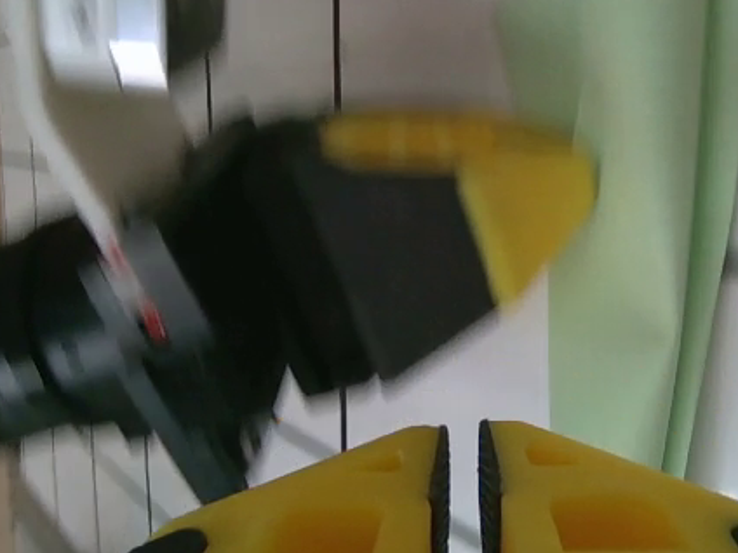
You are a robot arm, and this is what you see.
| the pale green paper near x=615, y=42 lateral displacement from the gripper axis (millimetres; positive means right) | 37 |
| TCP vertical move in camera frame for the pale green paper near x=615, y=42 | up |
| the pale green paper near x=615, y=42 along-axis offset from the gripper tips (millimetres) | 99 |
